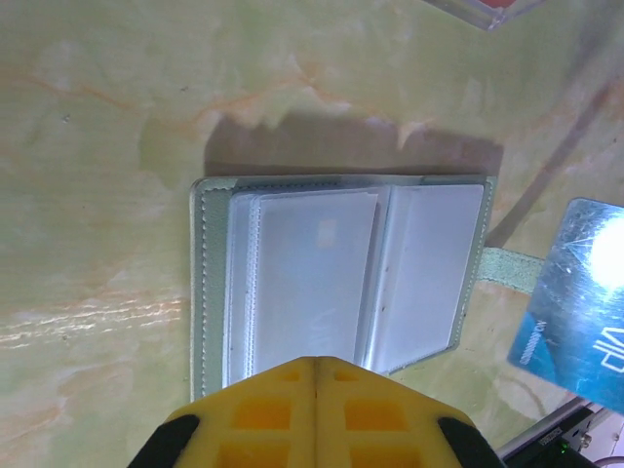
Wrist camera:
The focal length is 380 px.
(1) So which is further, pixel (316, 338) or pixel (9, 190)?
Solution: pixel (316, 338)
(2) Work out whether the blue card at (570, 292) or pixel (217, 103) is the more distant one.
Solution: the blue card at (570, 292)
(3) the camera and pixel (69, 67) more than 0.04 metres apart? (yes/no)
Solution: yes
(4) Identify whichever of pixel (385, 127) and pixel (399, 369) lies farther from the camera.
Solution: pixel (399, 369)
(5) How far is pixel (470, 60) from where the picture was taken? In m, please.
Solution: 0.172 metres
